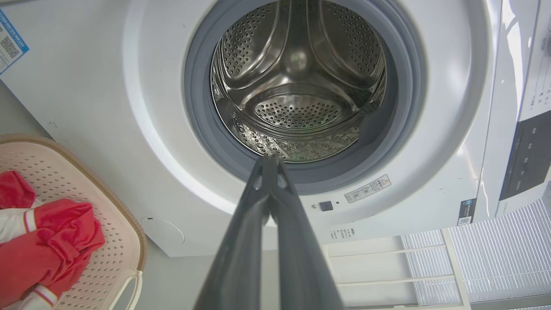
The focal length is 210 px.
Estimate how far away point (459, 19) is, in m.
0.230
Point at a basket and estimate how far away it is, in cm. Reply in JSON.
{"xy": [56, 175], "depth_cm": 32.4}
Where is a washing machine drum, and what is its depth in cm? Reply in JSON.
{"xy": [303, 104], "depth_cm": 73.0}
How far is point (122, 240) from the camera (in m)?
0.388
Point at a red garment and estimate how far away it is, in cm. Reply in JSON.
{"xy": [44, 257], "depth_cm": 28.0}
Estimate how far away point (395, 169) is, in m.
0.351
